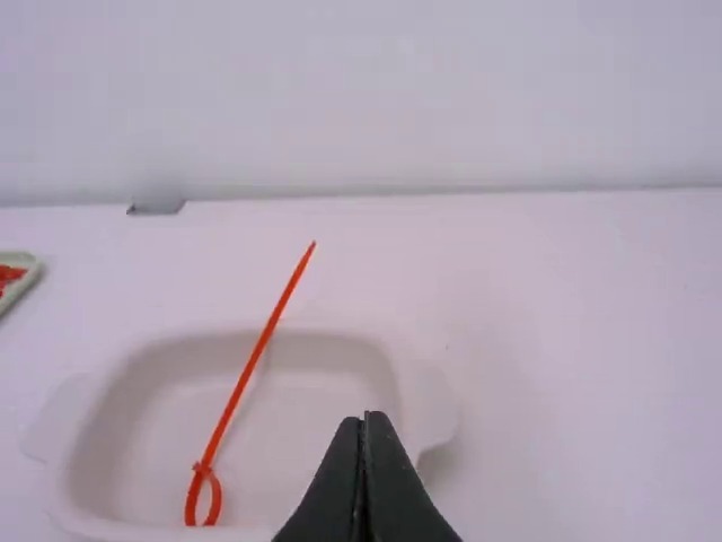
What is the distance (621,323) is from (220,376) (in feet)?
1.058

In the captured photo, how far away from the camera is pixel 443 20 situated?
46.1cm

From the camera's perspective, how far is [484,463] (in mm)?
269

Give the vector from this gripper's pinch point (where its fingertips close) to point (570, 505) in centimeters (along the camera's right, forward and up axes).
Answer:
(11.7, 15.3, -9.5)

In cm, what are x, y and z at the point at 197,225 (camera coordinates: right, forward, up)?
(-18.9, 50.8, 5.9)

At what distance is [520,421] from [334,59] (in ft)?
1.337

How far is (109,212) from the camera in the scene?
53.4 centimetres

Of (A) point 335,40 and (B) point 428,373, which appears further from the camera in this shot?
(A) point 335,40

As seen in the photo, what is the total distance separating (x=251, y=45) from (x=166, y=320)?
1.004 ft

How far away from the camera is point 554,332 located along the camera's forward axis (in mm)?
357

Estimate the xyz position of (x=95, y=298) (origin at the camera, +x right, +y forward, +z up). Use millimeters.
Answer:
(-245, 402, -20)

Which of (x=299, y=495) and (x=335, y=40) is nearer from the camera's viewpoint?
(x=299, y=495)

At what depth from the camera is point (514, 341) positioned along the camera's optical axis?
35.1cm

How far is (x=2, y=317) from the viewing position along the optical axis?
38.2 cm

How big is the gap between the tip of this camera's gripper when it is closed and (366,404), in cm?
21.1

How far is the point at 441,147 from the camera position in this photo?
53.9cm

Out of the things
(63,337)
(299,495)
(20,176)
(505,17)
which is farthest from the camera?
(20,176)

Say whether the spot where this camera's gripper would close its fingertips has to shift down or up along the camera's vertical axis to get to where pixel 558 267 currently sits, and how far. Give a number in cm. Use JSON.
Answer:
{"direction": "up", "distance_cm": 4.4}

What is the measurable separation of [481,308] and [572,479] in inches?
6.13

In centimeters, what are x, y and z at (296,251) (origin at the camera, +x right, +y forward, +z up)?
(-6.9, 46.1, 2.6)

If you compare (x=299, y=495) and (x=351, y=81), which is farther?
(x=351, y=81)

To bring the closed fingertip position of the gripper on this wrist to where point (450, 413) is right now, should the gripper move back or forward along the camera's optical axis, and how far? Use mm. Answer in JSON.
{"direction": "forward", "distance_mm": 170}

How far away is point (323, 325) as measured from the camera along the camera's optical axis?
31.6 cm

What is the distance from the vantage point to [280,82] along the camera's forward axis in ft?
1.627

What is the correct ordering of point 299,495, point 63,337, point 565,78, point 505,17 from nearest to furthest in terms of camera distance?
point 299,495 → point 63,337 → point 505,17 → point 565,78

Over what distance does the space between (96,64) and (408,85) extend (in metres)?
0.347

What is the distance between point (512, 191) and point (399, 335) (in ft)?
1.021
